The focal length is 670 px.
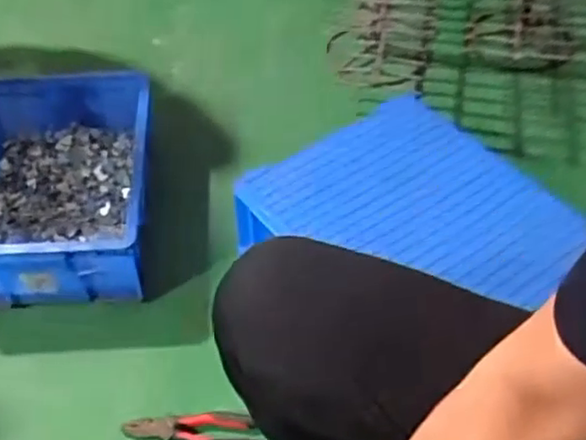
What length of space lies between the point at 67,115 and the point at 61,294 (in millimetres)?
346

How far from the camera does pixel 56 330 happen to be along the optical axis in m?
0.946

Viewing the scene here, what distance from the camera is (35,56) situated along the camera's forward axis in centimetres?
134.7

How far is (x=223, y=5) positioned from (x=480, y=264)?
0.788 meters

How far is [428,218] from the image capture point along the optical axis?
901 millimetres

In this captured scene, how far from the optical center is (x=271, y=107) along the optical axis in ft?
4.136

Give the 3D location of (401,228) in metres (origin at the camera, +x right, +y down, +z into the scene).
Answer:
(0.144, 0.012, 0.894)

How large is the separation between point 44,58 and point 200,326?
72.2 cm

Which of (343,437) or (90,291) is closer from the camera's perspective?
(343,437)

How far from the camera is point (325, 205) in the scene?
3.006 ft

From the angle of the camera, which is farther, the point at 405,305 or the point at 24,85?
the point at 24,85

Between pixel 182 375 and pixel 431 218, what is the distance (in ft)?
1.322

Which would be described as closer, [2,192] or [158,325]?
[158,325]

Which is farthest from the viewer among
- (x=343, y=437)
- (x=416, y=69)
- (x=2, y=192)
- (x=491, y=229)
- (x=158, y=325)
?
(x=416, y=69)

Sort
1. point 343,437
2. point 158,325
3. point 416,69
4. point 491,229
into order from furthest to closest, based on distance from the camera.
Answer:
point 416,69
point 158,325
point 491,229
point 343,437

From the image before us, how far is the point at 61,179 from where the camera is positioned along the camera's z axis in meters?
1.103

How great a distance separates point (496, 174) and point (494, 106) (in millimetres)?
351

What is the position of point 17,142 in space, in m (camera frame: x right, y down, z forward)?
(-0.478, -0.134, 1.141)

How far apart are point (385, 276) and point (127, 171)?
667mm

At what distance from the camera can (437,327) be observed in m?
0.531

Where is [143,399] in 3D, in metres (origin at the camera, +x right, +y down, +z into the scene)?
(-0.203, 0.243, 0.889)

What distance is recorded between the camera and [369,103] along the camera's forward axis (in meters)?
1.285

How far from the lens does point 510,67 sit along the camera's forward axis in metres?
1.267
